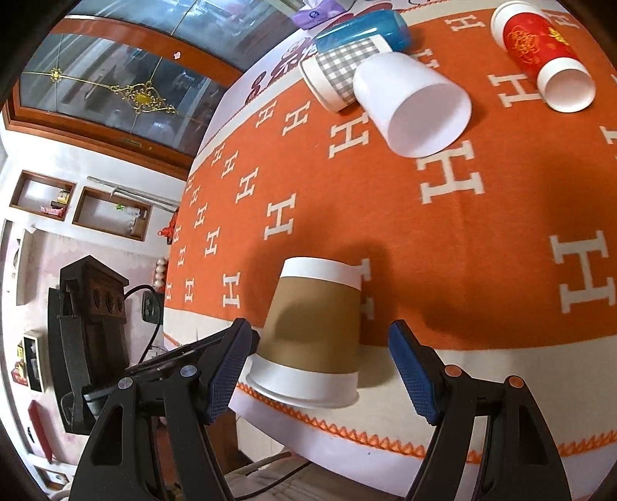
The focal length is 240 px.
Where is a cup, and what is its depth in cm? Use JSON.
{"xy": [305, 360], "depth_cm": 12.4}
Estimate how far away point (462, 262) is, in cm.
13.1
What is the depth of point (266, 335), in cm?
14.3
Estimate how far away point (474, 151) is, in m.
0.131
